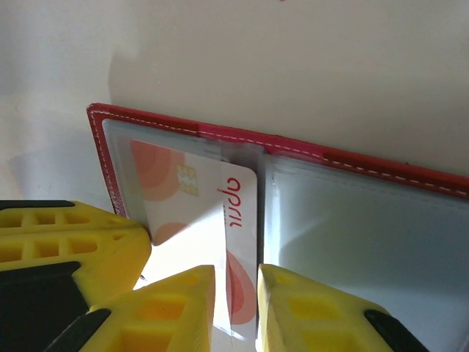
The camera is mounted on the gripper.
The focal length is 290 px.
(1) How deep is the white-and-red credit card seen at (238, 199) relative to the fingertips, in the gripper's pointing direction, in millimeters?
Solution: 14 millimeters
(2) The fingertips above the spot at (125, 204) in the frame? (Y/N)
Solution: N
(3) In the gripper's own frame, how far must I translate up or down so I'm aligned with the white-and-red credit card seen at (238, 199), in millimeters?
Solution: up by 22 millimeters
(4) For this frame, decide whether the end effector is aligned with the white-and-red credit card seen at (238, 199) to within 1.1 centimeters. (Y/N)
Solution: N
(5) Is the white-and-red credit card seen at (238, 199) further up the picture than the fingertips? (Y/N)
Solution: Y
